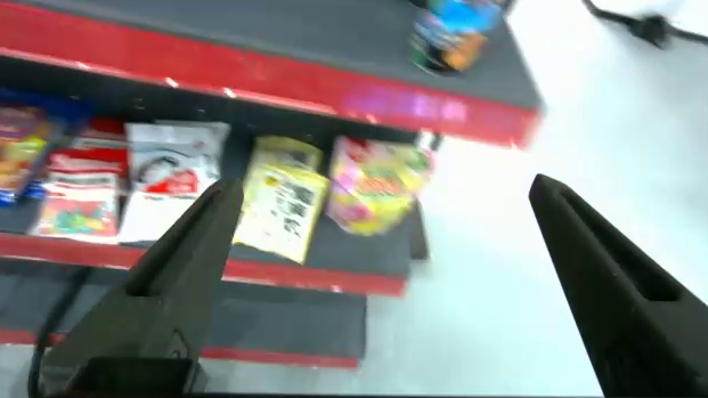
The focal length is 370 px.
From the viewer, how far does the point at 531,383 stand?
3.896 ft

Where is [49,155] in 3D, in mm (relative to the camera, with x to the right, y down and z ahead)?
(-541, -77, 673)

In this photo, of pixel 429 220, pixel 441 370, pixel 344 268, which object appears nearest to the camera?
pixel 344 268

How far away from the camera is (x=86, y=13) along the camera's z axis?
0.300 m

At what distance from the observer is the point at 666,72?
2.351 meters

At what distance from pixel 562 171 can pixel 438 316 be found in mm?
999

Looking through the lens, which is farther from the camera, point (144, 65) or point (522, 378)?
point (522, 378)

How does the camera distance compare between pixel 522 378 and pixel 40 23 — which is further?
pixel 522 378

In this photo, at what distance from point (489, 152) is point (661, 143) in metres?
1.146

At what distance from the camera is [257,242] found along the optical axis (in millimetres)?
660

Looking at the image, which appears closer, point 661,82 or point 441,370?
point 441,370

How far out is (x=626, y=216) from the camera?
171.5cm

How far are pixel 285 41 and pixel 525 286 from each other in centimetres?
132.1

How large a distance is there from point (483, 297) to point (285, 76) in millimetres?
1188

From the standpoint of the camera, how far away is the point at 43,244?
613mm

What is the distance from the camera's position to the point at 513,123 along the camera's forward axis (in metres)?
0.367

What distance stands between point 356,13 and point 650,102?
2495mm

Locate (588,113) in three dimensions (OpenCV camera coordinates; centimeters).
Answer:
(125.2, -45.5, 198.6)

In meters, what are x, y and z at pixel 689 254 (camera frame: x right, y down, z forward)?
(1.529, 0.254, 1.698)

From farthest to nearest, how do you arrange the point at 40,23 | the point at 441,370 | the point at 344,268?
the point at 441,370 → the point at 344,268 → the point at 40,23

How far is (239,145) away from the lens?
31.58 inches

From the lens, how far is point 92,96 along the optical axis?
0.744 metres

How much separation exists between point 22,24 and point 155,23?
0.096 meters
